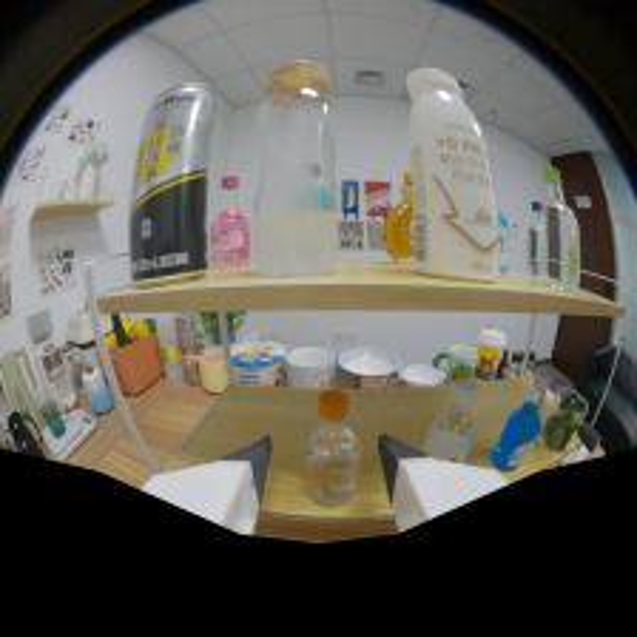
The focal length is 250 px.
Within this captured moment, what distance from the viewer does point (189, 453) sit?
0.199m

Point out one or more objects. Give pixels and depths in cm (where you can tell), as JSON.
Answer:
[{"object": "tall clear bottle", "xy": [297, 172]}, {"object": "large white bottle", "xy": [453, 177], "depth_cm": 9.4}, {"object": "wooden table", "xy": [285, 413], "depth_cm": 27.8}, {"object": "small clear bottle", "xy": [331, 453]}, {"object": "clear glass", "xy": [456, 425]}, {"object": "shelf", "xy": [356, 291], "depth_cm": 9.6}]

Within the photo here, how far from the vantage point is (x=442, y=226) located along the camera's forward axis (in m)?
0.106

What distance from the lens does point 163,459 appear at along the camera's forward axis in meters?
0.342

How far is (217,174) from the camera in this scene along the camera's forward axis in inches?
62.16

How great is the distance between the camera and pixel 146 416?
455 millimetres

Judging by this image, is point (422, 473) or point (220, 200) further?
point (220, 200)

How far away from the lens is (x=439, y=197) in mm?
102

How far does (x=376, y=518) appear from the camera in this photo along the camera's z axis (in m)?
0.142

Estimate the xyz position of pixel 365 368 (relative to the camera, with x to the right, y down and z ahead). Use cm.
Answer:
(11.0, 11.3, 57.3)

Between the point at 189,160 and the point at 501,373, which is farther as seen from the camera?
the point at 501,373

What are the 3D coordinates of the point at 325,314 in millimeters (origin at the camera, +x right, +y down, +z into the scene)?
(56, -49, 2011)

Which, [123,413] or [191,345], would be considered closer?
[123,413]

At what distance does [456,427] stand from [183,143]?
256 millimetres

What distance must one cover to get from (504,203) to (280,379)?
94.90 inches

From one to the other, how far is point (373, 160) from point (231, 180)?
189.7cm

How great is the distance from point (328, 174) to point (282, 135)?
0.106 feet

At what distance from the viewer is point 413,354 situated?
2049mm
